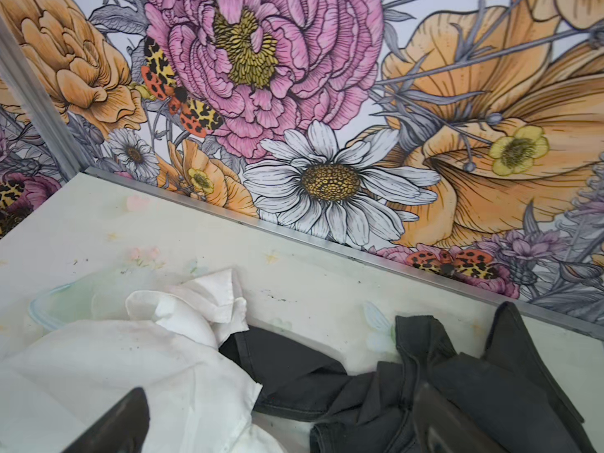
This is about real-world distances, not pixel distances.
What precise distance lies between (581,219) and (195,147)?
620 millimetres

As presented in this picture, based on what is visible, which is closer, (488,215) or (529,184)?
(529,184)

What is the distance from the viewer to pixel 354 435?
0.353m

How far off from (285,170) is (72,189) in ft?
1.680

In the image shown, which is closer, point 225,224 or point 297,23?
point 297,23

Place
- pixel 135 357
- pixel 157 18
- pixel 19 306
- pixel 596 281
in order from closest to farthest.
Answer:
pixel 135 357 < pixel 157 18 < pixel 19 306 < pixel 596 281

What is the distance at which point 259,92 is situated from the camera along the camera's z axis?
42.7 centimetres

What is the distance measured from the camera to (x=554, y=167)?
381 mm

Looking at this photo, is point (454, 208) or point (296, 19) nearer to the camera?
point (296, 19)

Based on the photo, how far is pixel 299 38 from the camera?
365 millimetres

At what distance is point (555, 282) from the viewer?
505 millimetres

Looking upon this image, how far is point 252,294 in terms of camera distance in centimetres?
49.1

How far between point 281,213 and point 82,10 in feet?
1.457

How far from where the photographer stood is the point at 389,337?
464 millimetres

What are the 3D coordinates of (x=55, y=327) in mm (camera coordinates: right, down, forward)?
(-409, 157, 420)

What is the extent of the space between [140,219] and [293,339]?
15.73 inches

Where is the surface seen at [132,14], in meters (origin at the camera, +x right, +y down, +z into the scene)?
(-0.249, -0.288, 0.405)

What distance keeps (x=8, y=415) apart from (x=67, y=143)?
575 millimetres

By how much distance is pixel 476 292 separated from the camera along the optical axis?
0.549 meters

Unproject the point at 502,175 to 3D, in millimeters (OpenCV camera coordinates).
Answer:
(270, -63, 406)

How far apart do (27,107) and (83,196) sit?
0.634 feet

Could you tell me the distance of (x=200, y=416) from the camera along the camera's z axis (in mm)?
315

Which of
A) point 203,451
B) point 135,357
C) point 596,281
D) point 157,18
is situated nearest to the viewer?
point 203,451
